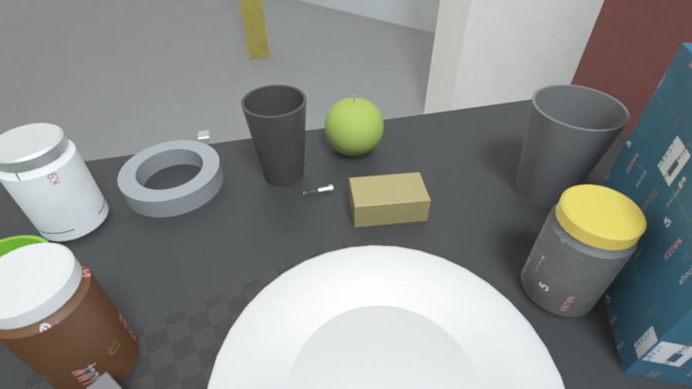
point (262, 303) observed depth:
35 centimetres
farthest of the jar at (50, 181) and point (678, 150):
The jar at (50, 181)
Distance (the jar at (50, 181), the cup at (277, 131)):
21 centimetres
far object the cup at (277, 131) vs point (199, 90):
Point (199, 90)
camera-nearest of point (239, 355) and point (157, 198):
Point (239, 355)
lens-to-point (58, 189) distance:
39 centimetres
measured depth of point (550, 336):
35 centimetres
